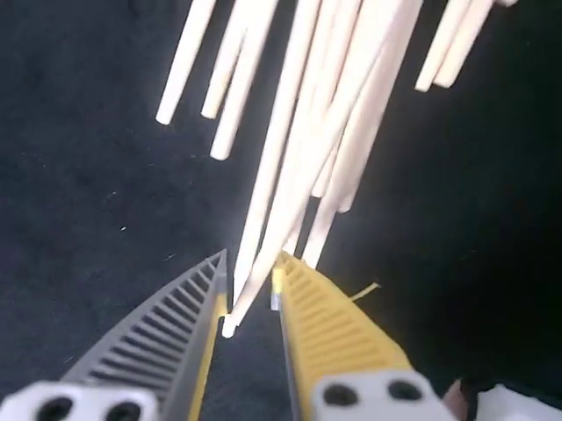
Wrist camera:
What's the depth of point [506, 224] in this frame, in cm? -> Roughly 14.0 cm.
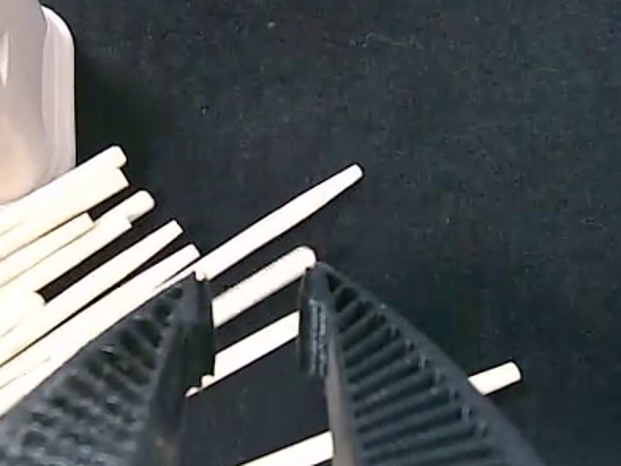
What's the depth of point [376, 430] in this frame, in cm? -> Roughly 10.0 cm.
